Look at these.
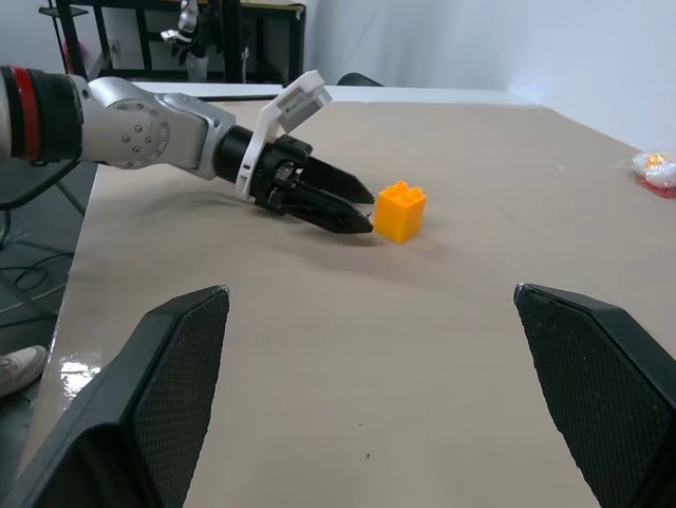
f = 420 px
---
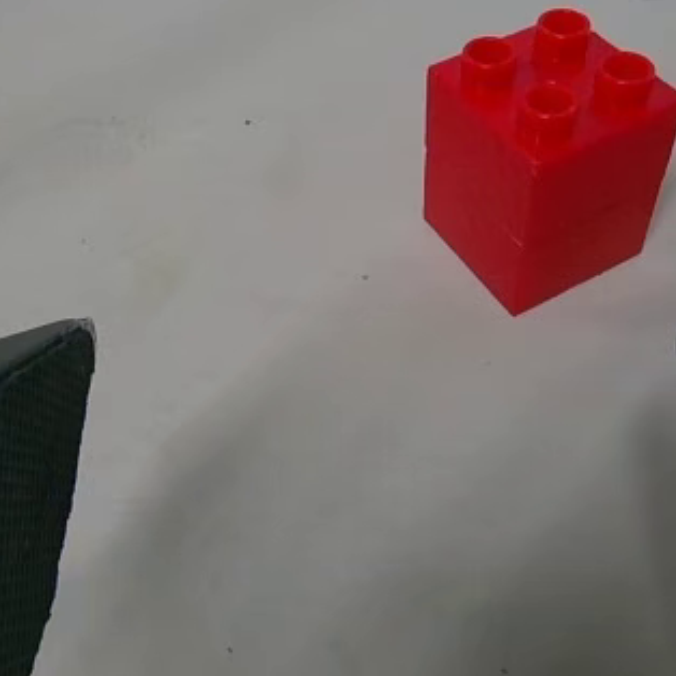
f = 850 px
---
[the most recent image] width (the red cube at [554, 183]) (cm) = 5
